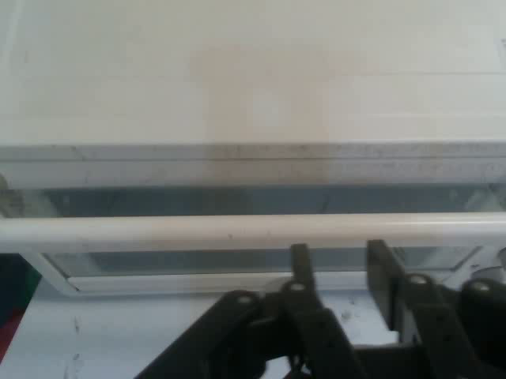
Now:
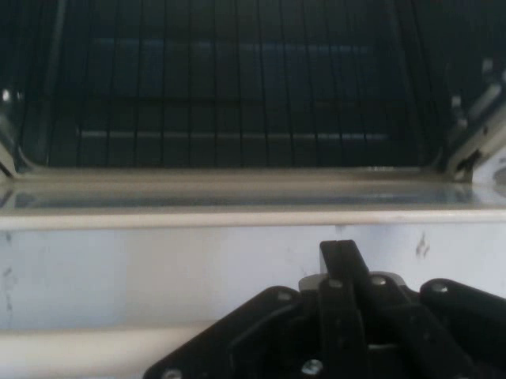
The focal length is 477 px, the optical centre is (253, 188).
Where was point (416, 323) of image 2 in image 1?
on the gripper
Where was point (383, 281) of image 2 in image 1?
on the gripper
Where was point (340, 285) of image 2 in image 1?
on the gripper
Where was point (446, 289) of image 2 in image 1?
on the gripper
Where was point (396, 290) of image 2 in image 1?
on the gripper
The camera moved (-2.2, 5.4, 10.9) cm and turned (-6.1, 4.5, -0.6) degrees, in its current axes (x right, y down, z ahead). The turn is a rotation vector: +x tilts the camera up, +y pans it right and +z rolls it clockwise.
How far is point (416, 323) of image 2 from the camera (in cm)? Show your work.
Match in image 1: it moves with the camera, so can't triangulate
Depth ~ 11.0 cm
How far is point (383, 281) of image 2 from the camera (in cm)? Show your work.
Match in image 1: it moves with the camera, so can't triangulate
Depth ~ 13.7 cm
